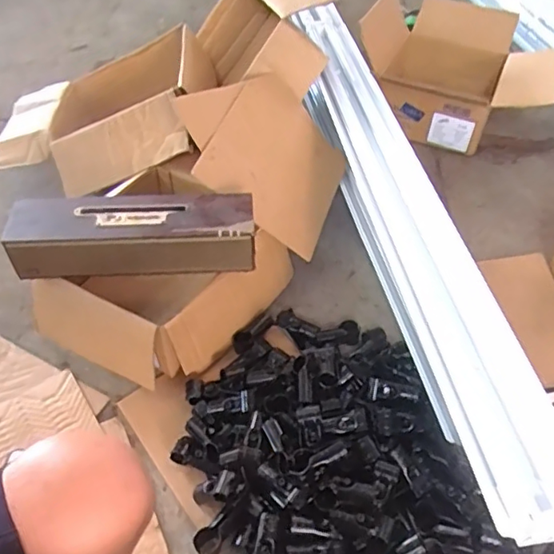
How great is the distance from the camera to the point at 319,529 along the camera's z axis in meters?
0.69

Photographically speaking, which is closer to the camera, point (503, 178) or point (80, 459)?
point (80, 459)

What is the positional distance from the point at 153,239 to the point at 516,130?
3.558ft

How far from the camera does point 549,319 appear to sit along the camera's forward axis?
3.357ft

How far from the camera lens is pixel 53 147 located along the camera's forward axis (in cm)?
119.7

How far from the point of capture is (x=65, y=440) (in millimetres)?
404

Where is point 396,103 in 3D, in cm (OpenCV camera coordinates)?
(30.2, -43.6, 136.5)

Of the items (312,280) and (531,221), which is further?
(531,221)

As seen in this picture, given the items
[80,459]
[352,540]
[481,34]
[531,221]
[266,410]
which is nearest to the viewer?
[80,459]

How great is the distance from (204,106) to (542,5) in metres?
1.44

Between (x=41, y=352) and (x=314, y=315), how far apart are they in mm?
487

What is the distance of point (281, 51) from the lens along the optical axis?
1.18 m

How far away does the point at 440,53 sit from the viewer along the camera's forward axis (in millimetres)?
1581

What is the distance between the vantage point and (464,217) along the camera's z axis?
3.918ft

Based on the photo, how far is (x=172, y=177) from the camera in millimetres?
1085

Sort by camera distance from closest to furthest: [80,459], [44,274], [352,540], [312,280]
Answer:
[80,459] < [352,540] < [44,274] < [312,280]

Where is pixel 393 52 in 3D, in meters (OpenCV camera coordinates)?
(0.319, -0.613, 1.483)

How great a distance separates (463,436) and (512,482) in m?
0.08

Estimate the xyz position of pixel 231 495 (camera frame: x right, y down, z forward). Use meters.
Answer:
(-0.062, 0.295, 0.734)

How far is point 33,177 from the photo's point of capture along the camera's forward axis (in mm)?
1261

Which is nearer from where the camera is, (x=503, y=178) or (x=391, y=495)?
(x=391, y=495)

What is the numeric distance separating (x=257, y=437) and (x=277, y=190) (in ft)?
1.53

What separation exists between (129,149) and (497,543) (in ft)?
3.09
